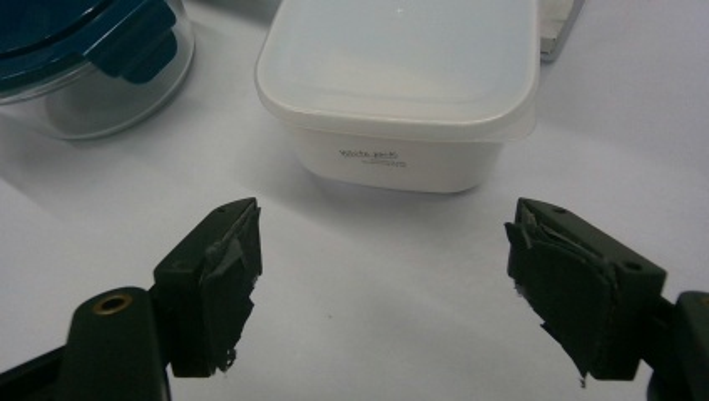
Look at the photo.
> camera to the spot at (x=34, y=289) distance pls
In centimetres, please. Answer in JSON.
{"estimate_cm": 19.2}
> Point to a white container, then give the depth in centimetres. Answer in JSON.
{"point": [402, 92], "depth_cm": 13.7}
